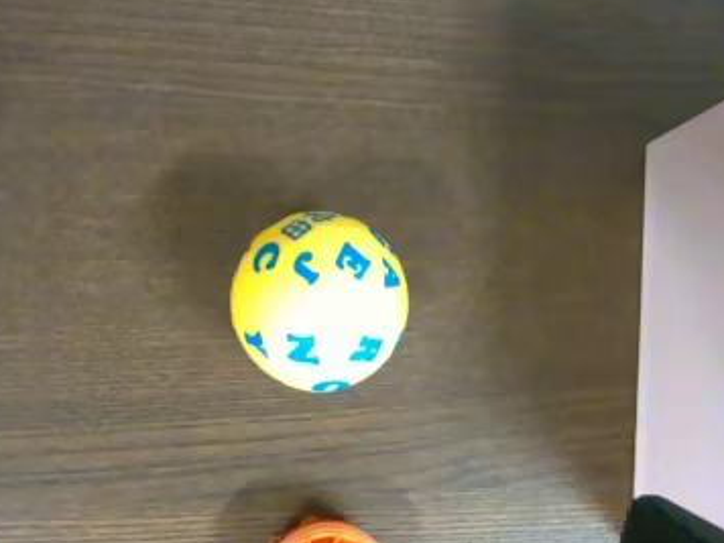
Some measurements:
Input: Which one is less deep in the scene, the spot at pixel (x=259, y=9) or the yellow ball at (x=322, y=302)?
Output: The yellow ball at (x=322, y=302)
